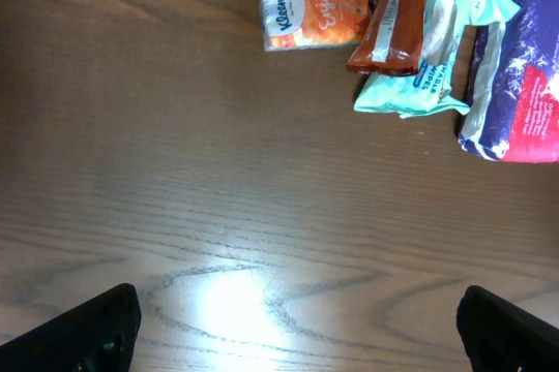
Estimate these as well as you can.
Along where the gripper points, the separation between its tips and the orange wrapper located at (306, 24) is 175 millimetres.
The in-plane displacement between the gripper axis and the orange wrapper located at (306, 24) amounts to 7 millimetres to the right and 71 millimetres up.
